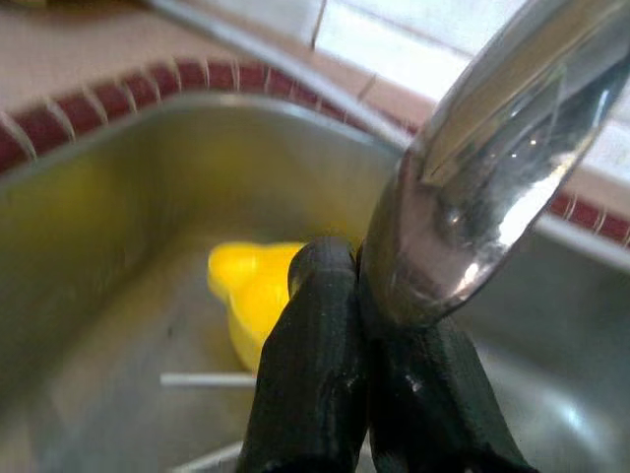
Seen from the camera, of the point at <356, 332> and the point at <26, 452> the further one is the point at <26, 452>.
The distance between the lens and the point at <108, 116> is 19.0 cm.
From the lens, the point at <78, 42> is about 22.3 cm away.
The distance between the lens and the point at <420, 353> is 6.1 cm.
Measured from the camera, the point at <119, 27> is 25.3 cm away.
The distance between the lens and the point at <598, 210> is 21.5 cm.
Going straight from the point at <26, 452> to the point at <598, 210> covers 33.0 cm.
